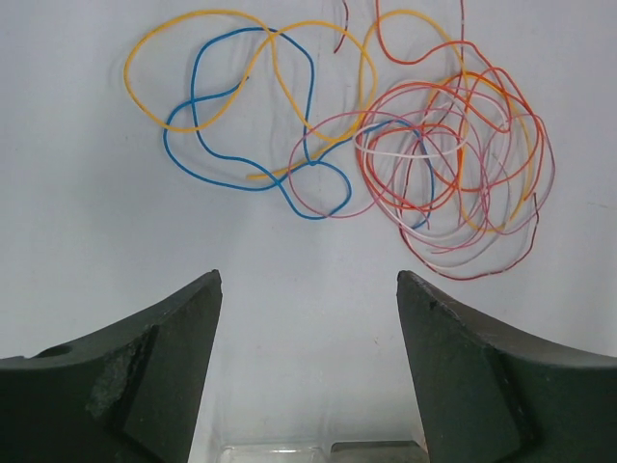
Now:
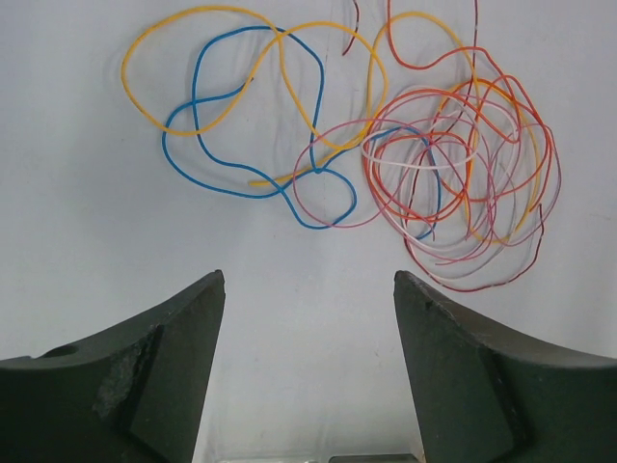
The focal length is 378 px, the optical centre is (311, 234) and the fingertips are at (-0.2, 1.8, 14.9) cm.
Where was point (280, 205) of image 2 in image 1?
[277, 198]
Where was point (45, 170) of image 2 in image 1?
[52, 169]
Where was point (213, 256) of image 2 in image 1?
[214, 249]
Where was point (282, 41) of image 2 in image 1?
[275, 41]
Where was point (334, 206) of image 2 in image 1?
[329, 198]
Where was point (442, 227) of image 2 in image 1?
[436, 216]
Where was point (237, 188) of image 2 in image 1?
[236, 181]
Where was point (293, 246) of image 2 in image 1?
[291, 237]
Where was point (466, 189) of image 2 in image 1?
[458, 179]
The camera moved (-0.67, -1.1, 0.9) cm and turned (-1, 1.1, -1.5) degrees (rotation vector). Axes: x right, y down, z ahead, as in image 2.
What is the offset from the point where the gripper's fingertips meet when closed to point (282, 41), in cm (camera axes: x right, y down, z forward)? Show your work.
Match in image 1: (275, 41)
Lens distortion: small
Corrected for the turn = (275, 41) rotated by (1, -1.1, 1.5) degrees = (273, 31)
Shift in y = 31 - 41 = -10 px
Pixels from centre = 31 - 234 = -203 px
Depth = (focal length · move down - pixels from centre · move ahead) / shift = (378 · (-1.1) - (-203) · 0.9) / (-10) = (-415.8 - (-182.7)) / (-10) = -233.1 / (-10) = 23.3 cm
Right of the camera = (x - centre x) · depth / focal length = (282 - 311) · 23.3 / 378 = -1.8 cm
Down from the camera = (y - centre y) · depth / focal length = (41 - 234) · 23.3 / 378 = -11.9 cm
Offset = (right, down, depth) - fingertips = (-1.8, -11.9, 23.3) - (-0.2, 1.8, 14.9) = (-1.6, -13.7, 8.4) cm
Between the fingers? no
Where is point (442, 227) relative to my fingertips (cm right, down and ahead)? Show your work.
Match in image 1: (436, 216)
Lens distortion: small
Corrected for the turn = (436, 216) rotated by (1, -1.1, 1.5) degrees = (429, 213)
Shift in y = 213 - 227 = -14 px
Pixels from centre = 213 - 234 = -21 px
Depth = (focal length · move down - pixels from centre · move ahead) / shift = (378 · (-1.1) - (-21) · 0.9) / (-14) = (-415.8 - (-18.9)) / (-14) = -396.9 / (-14) = 28.3 cm
Right of the camera = (x - centre x) · depth / focal length = (442 - 311) · 28.3 / 378 = 9.8 cm
Down from the camera = (y - centre y) · depth / focal length = (227 - 234) · 28.3 / 378 = -0.5 cm
Offset = (right, down, depth) - fingertips = (9.8, -0.5, 28.3) - (-0.2, 1.8, 14.9) = (10.0, -2.3, 13.4) cm
Between the fingers? no
